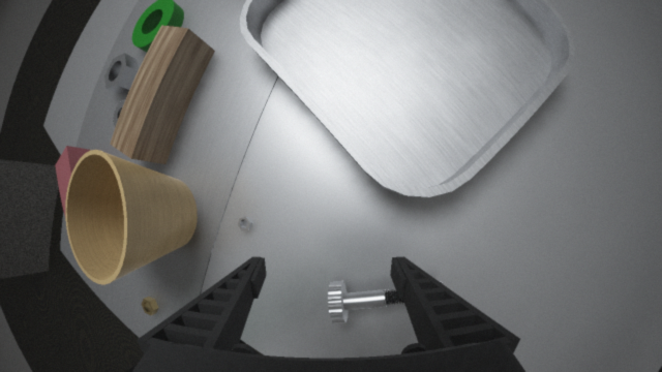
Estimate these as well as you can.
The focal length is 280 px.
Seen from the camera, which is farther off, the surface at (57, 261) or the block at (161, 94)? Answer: the surface at (57, 261)
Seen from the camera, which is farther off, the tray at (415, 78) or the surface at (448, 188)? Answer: the tray at (415, 78)
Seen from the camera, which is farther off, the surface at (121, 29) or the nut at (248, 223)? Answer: the surface at (121, 29)
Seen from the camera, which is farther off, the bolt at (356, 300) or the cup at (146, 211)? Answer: the bolt
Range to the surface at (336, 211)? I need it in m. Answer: approx. 0.189 m
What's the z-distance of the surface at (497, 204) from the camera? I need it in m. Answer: approx. 0.169 m
